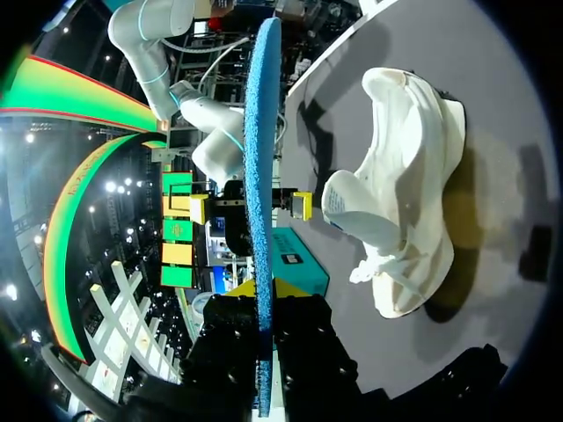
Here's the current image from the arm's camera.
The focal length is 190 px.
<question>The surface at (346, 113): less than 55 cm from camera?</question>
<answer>yep</answer>
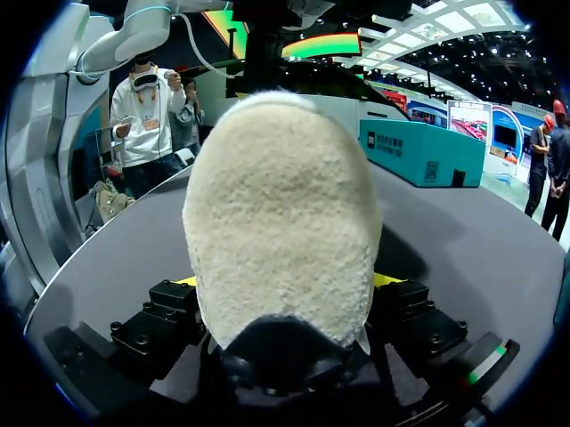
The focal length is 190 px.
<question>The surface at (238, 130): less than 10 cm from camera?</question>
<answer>yep</answer>
